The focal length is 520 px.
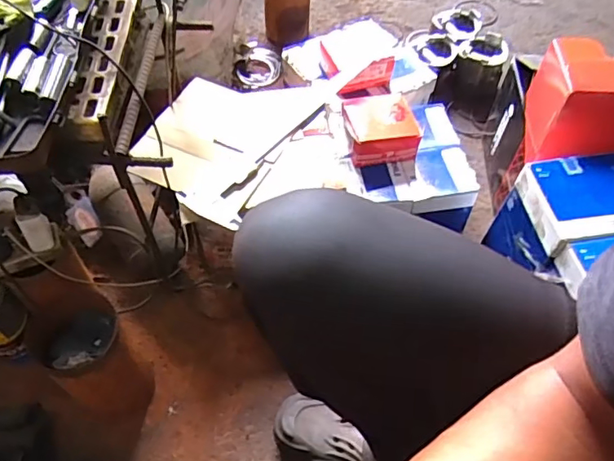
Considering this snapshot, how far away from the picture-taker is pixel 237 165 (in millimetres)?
725

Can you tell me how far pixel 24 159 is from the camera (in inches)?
19.02

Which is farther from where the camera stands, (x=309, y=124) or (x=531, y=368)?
(x=309, y=124)

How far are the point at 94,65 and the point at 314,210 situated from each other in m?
0.383

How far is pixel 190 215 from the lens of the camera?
68.8cm

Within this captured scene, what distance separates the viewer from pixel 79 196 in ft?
2.923

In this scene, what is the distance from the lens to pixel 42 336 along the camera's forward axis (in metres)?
0.588

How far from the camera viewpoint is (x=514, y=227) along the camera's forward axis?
726 mm

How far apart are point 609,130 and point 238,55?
72.9 centimetres

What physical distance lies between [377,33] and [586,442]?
2.820 ft

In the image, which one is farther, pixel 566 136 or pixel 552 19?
pixel 552 19

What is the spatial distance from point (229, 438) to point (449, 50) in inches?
31.92

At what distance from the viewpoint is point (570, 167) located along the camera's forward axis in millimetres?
691

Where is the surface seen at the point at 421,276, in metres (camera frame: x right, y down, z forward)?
(0.078, 0.032, 0.372)

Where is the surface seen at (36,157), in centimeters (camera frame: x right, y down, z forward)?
(-26.6, -7.1, 49.0)

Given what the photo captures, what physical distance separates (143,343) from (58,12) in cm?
45.9

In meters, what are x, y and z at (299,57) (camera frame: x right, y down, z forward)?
(-0.017, -0.316, 0.972)

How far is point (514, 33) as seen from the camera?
1.206 meters

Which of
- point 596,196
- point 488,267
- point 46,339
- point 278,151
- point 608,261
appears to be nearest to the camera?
point 608,261

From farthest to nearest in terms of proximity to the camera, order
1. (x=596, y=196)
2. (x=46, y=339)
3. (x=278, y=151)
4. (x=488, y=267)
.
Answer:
(x=278, y=151) → (x=596, y=196) → (x=46, y=339) → (x=488, y=267)

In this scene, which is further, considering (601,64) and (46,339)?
(601,64)

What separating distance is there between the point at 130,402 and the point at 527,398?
498 millimetres

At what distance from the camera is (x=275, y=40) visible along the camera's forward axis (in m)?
1.202
